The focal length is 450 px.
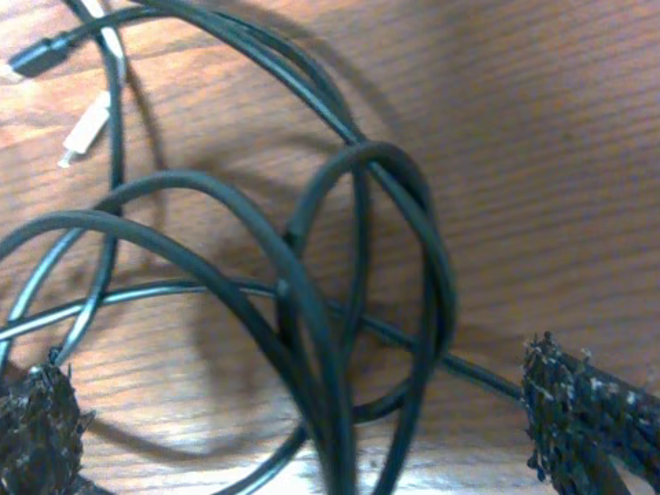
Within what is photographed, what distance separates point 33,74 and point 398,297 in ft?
0.54

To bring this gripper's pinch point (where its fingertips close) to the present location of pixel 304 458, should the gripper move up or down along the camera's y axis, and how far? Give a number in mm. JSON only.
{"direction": "down", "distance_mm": 25}

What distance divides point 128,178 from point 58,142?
36 mm

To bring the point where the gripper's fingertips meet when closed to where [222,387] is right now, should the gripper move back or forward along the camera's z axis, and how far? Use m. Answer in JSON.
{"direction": "forward", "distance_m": 0.038}

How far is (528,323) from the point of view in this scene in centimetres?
12.3

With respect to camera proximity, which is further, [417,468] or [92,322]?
[92,322]

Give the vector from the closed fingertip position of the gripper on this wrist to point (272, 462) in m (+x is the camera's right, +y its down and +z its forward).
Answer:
(-0.007, 0.027, 0.031)

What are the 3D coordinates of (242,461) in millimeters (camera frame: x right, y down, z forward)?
(-26, 63, 128)

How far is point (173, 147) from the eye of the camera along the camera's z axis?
0.489 feet

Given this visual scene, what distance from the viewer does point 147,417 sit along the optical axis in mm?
135

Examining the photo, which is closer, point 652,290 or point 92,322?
point 652,290

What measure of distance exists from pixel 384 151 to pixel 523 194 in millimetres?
41

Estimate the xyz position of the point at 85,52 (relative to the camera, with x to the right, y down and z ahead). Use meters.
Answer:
(-0.094, -0.075, 0.162)

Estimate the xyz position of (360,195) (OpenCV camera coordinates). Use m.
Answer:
(0.009, -0.015, 0.134)

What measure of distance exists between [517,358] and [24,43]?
21.1 centimetres

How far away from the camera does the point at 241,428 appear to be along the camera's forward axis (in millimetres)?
130

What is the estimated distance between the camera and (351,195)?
0.14 m

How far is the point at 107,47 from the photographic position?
0.516ft

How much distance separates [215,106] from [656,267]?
13.6cm

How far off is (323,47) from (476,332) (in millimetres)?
100

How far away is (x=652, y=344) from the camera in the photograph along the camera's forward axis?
11.8cm

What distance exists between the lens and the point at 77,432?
91 mm

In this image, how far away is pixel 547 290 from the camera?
12.3 cm

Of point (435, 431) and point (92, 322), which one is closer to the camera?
point (435, 431)

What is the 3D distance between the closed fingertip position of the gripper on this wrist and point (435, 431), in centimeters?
4.8
